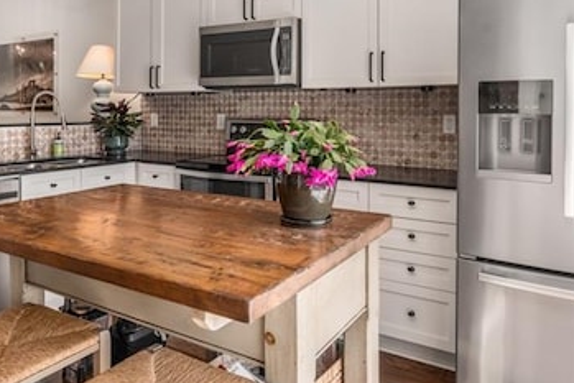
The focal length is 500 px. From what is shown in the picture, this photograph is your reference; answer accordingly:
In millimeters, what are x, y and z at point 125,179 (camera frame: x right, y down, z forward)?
(-1181, -91, 3601)

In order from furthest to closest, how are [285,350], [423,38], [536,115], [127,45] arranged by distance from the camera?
1. [127,45]
2. [423,38]
3. [536,115]
4. [285,350]

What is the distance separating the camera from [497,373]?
223cm

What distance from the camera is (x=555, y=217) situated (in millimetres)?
2034

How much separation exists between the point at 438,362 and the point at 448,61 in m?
1.55

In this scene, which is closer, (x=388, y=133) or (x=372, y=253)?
(x=372, y=253)

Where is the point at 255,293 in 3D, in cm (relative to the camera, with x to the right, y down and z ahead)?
(-6, 18, 94)

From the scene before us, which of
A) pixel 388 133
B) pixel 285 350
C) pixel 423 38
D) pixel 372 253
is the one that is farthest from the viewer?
pixel 388 133

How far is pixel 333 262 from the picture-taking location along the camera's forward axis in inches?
47.4

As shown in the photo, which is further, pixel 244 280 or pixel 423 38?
pixel 423 38

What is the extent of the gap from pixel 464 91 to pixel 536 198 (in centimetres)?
51

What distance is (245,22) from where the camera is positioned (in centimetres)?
324

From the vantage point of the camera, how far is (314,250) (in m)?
1.22

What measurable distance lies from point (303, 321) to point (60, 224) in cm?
76

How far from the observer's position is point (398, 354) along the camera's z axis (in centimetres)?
282

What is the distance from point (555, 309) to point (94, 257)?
5.81 ft

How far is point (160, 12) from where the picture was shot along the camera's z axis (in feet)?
11.9

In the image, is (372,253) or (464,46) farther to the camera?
(464,46)

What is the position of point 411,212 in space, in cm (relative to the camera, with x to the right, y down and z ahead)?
(63, 10, 263)

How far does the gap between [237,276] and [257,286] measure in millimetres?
71

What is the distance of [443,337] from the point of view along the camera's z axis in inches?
104

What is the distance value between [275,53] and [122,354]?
190 centimetres

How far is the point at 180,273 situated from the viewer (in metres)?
1.05
